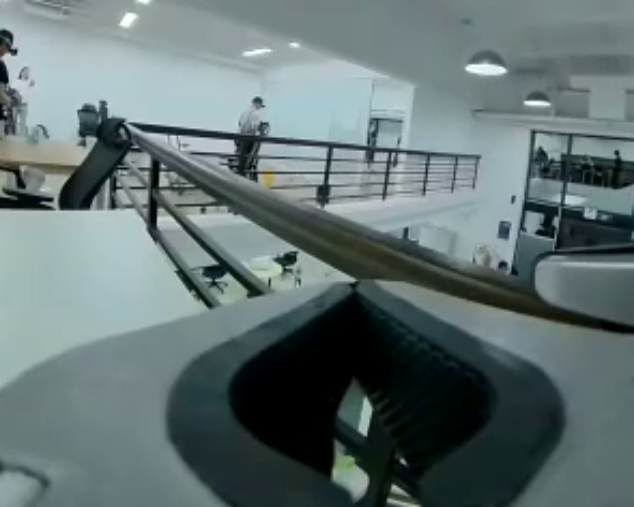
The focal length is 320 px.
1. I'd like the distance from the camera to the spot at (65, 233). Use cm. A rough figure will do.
about 91 centimetres
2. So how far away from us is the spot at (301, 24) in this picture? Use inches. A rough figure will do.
about 120 inches
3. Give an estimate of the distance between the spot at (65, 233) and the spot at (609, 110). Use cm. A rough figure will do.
about 678 centimetres
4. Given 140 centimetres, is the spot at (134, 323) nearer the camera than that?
yes
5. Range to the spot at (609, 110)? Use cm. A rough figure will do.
about 387 centimetres
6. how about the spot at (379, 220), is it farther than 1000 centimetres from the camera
no
